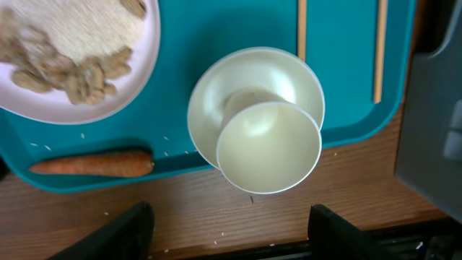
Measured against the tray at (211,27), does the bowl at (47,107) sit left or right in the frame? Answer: left
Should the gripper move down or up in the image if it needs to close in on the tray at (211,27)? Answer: up
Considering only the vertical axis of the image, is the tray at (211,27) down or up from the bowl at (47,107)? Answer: up
